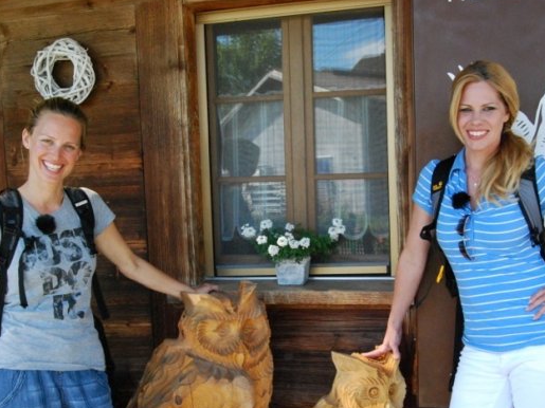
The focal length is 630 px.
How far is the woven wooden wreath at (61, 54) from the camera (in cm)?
285.5
